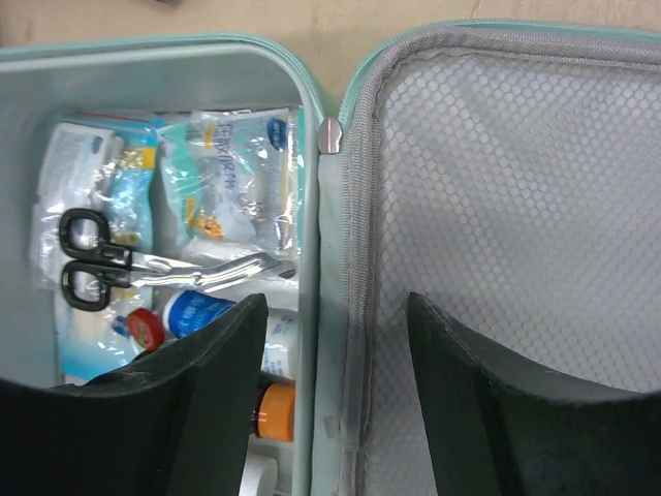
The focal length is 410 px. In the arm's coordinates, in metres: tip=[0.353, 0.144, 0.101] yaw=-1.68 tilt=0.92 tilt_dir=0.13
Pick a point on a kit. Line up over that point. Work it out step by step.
Kit: pixel (480, 176)
Where the gripper would land: (334, 303)
Gap right in the picture ≈ 0.051 m
Gap up in the picture ≈ 0.046 m
Picture right, in the arm's axes = (cos(yaw), sin(yaw)) = (cos(-1.68), sin(-1.68)) = (-0.109, -0.994)
Picture up, in the arm's axes = (-sin(yaw), cos(yaw)) = (0.994, -0.109)
Move = gap right × picture right + gap up × picture up = 0.051 × (-0.109, -0.994) + 0.046 × (0.994, -0.109) = (0.040, -0.056) m
Goal = tip + move = (0.353, 0.144) + (0.040, -0.056) = (0.393, 0.088) m
Distance to move = √(0.040² + (-0.056)²) = 0.069 m
Lined up to begin with (within 0.02 m)? 0.069 ≥ 0.02, so no
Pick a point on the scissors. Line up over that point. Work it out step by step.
Scissors: pixel (108, 262)
Where the gripper would land: (334, 303)
Gap right in the picture ≈ -0.150 m
Gap up in the picture ≈ 0.013 m
Picture right, in the arm's axes = (cos(yaw), sin(yaw)) = (cos(-1.68), sin(-1.68)) = (-0.109, -0.994)
Picture up, in the arm's axes = (-sin(yaw), cos(yaw)) = (0.994, -0.109)
Move = gap right × picture right + gap up × picture up = -0.150 × (-0.109, -0.994) + 0.013 × (0.994, -0.109) = (0.029, 0.148) m
Goal = tip + move = (0.353, 0.144) + (0.029, 0.148) = (0.382, 0.292) m
Distance to move = √(0.029² + 0.148²) = 0.151 m
Lined up to begin with (within 0.02 m)? 0.151 ≥ 0.02, so no
